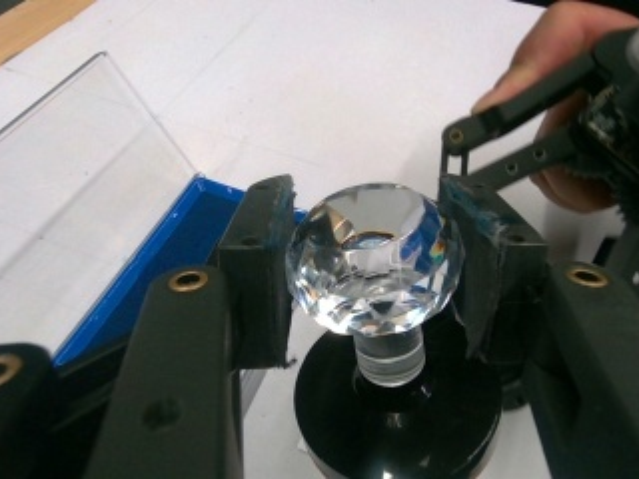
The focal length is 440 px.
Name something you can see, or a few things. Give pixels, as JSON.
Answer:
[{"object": "round black stamp", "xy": [400, 420]}]

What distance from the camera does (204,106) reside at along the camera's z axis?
0.34 meters

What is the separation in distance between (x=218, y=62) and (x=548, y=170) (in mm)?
289

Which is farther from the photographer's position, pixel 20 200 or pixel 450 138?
pixel 20 200

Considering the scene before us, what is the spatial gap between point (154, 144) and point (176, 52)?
15.2 cm

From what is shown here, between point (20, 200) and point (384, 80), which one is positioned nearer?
point (20, 200)

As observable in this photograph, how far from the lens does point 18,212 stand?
0.751ft

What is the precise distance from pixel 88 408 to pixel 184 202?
0.20 meters

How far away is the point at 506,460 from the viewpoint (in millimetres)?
194

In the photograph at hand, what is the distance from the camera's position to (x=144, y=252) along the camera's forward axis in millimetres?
242

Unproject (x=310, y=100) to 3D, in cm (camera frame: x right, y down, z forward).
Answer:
(-0.7, -10.8, 34.0)

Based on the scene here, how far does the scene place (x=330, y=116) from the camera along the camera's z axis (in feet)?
1.08

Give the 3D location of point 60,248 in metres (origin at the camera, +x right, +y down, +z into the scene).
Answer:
(-0.153, 0.005, 0.264)

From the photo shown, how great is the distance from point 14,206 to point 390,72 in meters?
0.28

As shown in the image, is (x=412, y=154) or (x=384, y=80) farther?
(x=384, y=80)

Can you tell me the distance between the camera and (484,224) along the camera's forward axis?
85 millimetres

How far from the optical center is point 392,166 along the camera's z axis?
299 millimetres

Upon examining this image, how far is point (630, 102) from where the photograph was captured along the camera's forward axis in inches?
4.17
